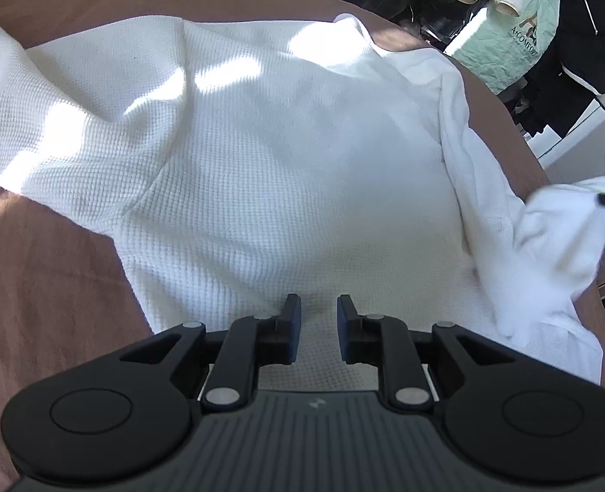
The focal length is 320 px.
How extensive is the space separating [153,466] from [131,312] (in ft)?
0.347

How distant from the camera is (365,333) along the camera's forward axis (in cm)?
10.4

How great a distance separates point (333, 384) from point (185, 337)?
3.71 inches

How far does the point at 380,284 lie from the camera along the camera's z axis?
20.0cm

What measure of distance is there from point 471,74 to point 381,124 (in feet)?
1.944

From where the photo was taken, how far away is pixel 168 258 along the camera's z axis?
143 mm

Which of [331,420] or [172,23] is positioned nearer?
[331,420]

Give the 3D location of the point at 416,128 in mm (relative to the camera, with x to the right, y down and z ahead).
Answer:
(112, -116, 292)

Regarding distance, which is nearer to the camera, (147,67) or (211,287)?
(211,287)

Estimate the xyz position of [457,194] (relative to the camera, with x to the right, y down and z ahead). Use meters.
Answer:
(0.146, -0.048, 0.278)

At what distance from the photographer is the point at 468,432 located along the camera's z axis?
4.7cm

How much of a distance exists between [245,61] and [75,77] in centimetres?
12.9

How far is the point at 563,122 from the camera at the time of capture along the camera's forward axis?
115.2 cm

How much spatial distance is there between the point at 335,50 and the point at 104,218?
265 mm

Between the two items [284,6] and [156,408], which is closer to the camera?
[156,408]

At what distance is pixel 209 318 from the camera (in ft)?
0.459

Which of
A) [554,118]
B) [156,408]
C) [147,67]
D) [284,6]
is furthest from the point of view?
[554,118]

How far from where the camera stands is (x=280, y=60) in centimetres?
23.7

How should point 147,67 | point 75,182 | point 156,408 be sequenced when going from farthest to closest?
point 147,67 > point 75,182 > point 156,408

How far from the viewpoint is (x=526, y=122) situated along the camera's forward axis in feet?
4.620

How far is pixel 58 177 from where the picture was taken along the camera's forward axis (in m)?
0.128

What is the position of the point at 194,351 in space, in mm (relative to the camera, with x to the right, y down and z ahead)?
(-31, 30, 86)

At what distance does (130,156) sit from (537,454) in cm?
19.1
